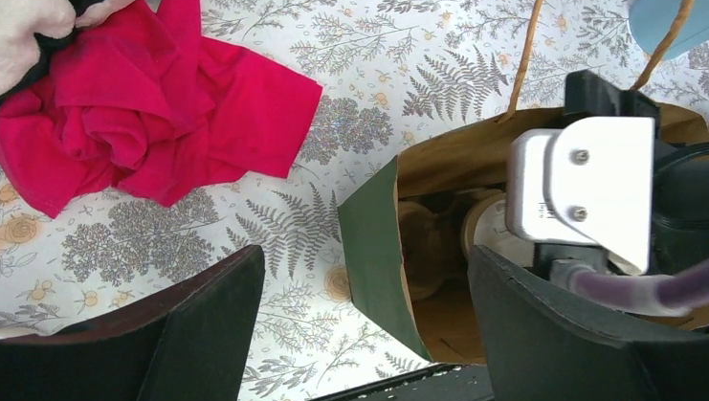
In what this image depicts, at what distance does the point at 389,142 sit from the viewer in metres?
0.50

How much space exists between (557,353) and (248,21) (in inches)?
20.06

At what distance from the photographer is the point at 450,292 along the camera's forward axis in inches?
16.79

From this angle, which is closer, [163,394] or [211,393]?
[163,394]

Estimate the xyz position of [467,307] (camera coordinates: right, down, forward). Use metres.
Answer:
(0.100, 0.094, 0.358)

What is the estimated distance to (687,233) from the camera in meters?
0.17

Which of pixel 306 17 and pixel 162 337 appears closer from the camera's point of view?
pixel 162 337

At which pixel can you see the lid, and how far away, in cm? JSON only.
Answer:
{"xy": [488, 231], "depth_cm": 38.5}

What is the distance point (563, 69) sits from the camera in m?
0.56

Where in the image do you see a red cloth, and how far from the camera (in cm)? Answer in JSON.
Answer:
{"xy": [148, 125], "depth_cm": 38.6}

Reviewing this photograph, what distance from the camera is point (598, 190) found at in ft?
0.45

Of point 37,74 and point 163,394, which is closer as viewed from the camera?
point 163,394

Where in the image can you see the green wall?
(378, 250)

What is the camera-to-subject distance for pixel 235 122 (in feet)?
1.50

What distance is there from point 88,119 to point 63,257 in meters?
0.15

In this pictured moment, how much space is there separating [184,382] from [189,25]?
464 millimetres

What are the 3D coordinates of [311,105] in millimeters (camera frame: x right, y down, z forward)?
(-50, -111, 482)

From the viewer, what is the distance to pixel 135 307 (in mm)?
90

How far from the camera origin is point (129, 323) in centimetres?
8.0

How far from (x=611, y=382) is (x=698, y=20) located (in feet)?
2.17
